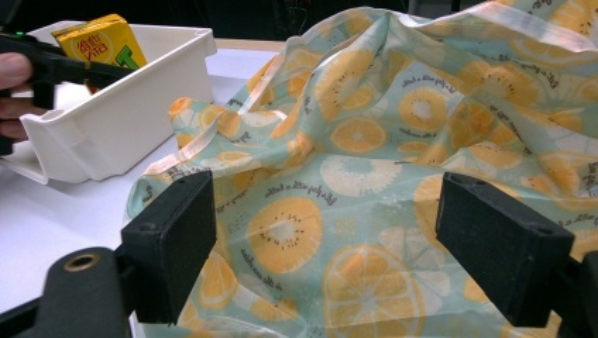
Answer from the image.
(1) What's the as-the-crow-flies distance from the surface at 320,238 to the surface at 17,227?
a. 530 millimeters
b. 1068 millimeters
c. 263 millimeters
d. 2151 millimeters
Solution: c.
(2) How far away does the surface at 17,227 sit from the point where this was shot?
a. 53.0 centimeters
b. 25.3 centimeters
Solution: b.
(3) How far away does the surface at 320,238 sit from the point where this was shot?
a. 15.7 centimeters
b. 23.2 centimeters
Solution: a.
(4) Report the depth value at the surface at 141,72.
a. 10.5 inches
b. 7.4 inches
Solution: a.
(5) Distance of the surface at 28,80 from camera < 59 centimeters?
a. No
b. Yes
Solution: b.
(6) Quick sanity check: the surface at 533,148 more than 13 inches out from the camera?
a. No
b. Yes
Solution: a.
